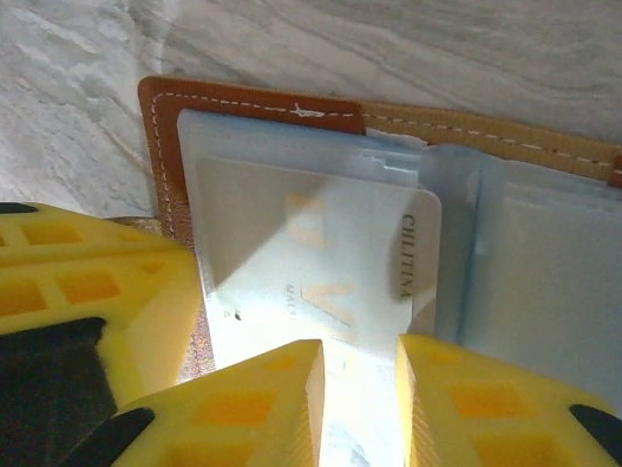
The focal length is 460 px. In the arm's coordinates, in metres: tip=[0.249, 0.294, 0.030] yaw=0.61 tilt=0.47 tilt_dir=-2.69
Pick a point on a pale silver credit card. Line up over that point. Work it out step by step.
Pale silver credit card: pixel (309, 254)
Spot straight below the gripper: (374, 340)
Error right in the image ≈ -0.015 m
Error up in the image ≈ 0.018 m
Image right, in the arm's axes = (cos(yaw), sin(yaw)) = (cos(0.61), sin(0.61)) = (0.820, 0.573)
Image up, in the arm's axes = (-sin(yaw), cos(yaw)) = (-0.573, 0.820)
Move = error right × image right + error up × image up = -0.015 × (0.820, 0.573) + 0.018 × (-0.573, 0.820) = (-0.023, 0.006) m
New position = tip + move = (0.249, 0.294) + (-0.023, 0.006) = (0.226, 0.300) m
Distance to move = √((-0.023)² + 0.006²) = 0.024 m
Lined up to begin with (within 0.02 m)? 0.024 ≥ 0.02, so no
